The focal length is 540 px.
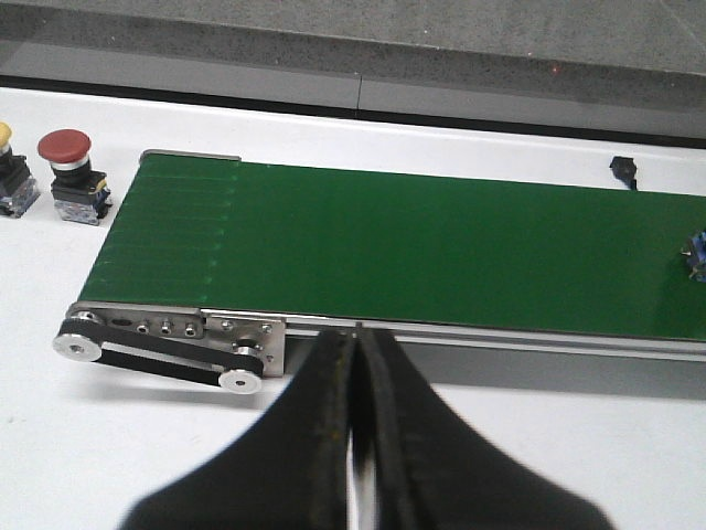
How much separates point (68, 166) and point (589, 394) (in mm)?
430

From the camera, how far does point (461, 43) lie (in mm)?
561

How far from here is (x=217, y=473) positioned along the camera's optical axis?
0.063 m

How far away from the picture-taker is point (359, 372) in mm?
108

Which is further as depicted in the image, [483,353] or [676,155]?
[676,155]

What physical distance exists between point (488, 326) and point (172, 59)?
0.435 metres

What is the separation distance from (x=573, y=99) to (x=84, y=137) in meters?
0.485

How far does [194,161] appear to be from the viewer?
0.427 metres

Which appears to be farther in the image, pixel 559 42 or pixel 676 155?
pixel 676 155

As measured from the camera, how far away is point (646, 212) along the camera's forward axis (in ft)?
1.442

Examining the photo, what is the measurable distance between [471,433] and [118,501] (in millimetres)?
314

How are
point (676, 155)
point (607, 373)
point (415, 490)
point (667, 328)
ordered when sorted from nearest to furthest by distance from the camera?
point (415, 490) < point (667, 328) < point (607, 373) < point (676, 155)

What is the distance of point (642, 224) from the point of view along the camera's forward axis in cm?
42.8

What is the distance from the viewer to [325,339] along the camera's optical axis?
0.109 meters

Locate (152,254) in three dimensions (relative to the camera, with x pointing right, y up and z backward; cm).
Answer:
(-13.4, -0.9, -36.0)

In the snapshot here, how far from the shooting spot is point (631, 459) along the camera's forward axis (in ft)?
1.210

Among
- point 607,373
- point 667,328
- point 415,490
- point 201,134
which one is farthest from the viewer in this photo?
point 201,134

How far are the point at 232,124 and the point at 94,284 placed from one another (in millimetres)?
293

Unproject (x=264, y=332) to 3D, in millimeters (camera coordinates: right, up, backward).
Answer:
(-57, -59, -344)

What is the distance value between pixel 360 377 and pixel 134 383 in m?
0.313

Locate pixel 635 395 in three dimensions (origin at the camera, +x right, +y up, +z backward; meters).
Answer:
(0.209, -0.115, -0.405)

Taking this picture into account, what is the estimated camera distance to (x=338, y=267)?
368mm
